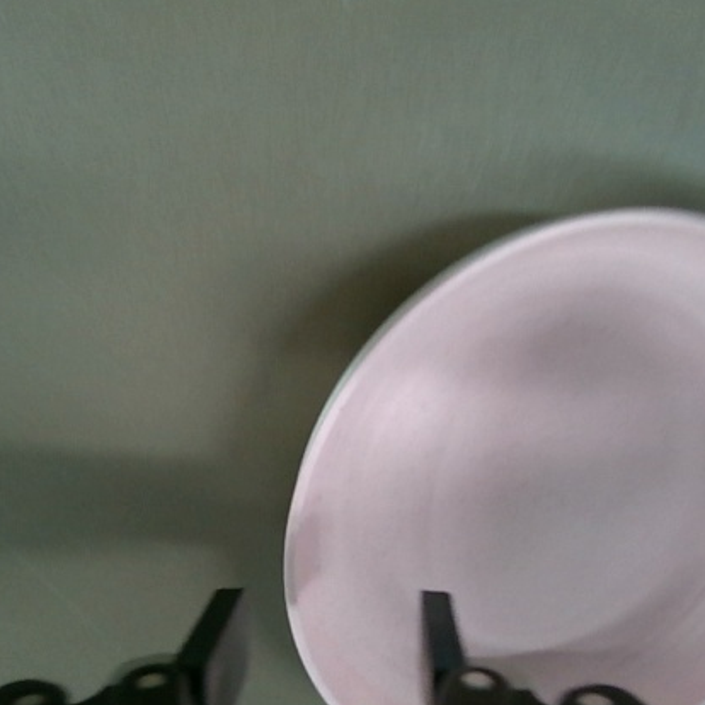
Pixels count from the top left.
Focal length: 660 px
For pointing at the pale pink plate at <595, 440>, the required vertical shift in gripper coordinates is up.
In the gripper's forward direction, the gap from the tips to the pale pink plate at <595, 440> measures 0.056 meters.
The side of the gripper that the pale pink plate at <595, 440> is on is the right.
